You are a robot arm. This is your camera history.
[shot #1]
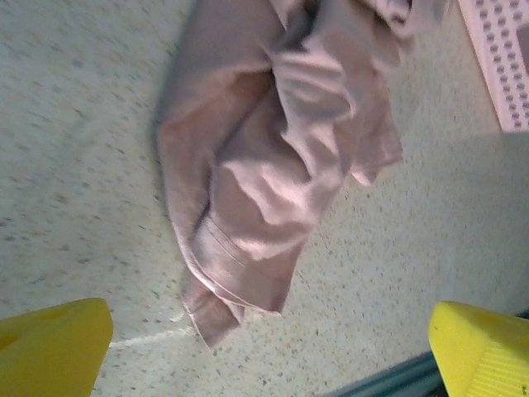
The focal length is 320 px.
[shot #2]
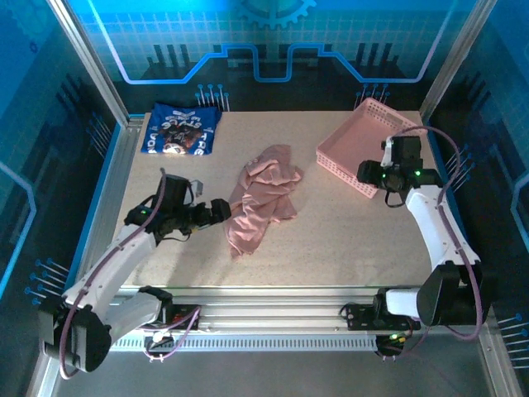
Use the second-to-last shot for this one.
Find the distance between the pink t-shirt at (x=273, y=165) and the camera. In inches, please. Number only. 8
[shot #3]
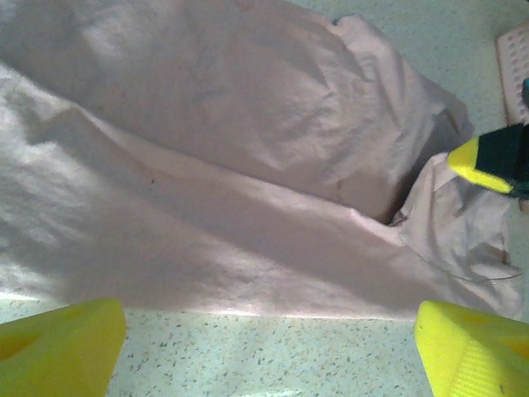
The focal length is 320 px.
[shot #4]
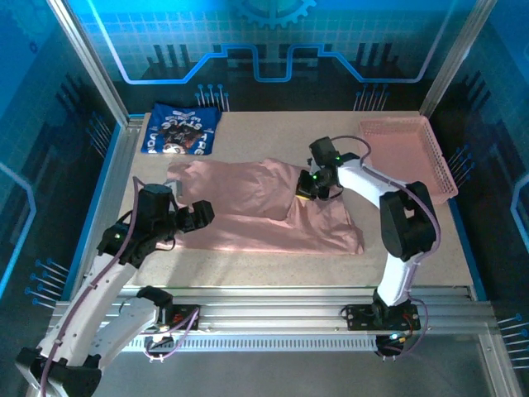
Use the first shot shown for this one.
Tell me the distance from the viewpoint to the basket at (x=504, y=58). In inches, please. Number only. 17
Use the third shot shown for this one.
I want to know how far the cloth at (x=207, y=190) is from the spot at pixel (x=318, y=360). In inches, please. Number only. 8
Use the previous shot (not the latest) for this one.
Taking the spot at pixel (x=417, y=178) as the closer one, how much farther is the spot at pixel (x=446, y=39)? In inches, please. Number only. 3
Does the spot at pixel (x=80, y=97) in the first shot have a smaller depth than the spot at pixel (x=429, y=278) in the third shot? Yes.
